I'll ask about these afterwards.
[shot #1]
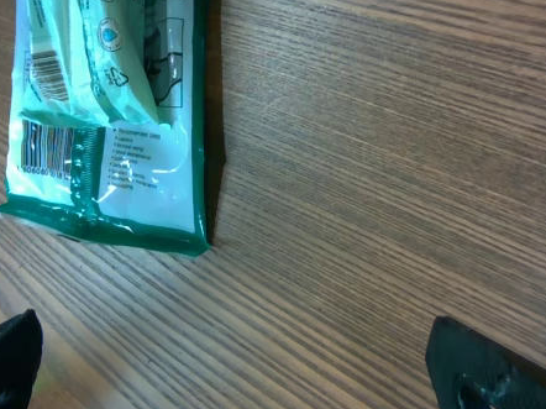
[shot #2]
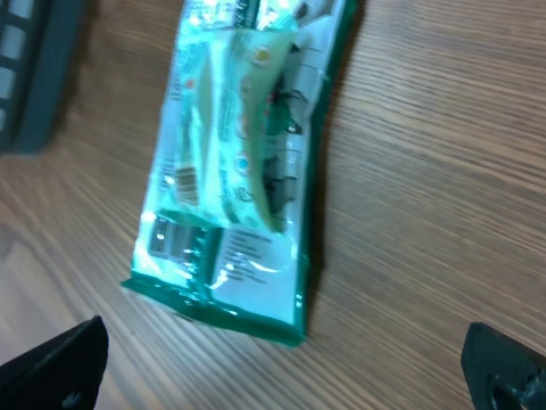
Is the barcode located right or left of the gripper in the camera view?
Left.

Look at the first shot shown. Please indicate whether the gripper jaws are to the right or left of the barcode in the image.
Right.

